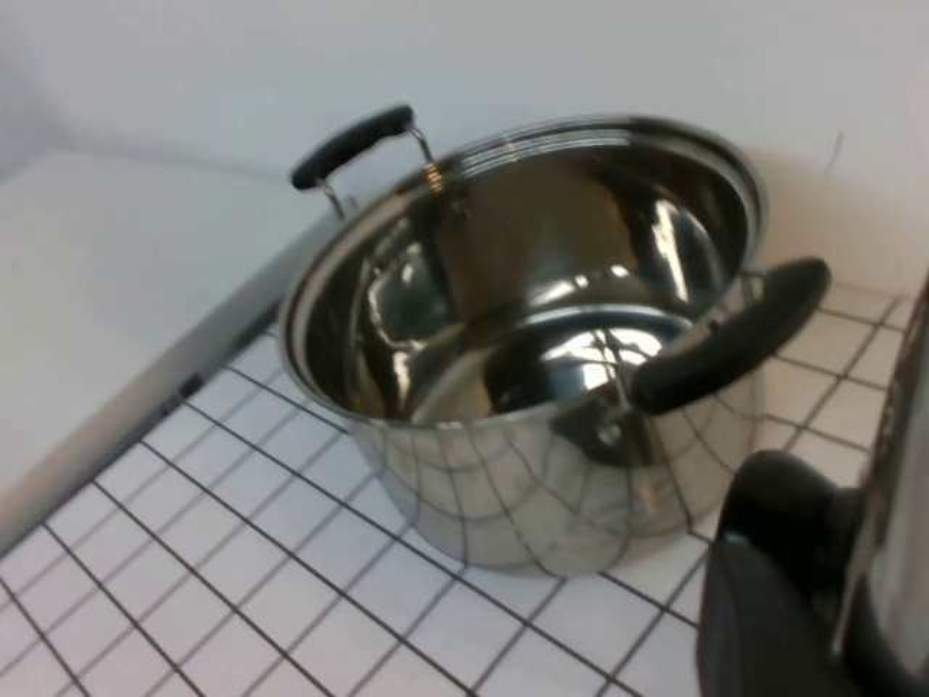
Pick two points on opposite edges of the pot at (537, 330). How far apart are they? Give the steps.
True size ≈ 25.2 cm
Opposite edges: (532, 567), (569, 121)
Apparent size = √((569 − 532)² + (567 − 121)²) = 448 px
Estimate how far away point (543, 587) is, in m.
0.432
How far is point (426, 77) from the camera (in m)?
0.630
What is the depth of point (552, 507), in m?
0.391
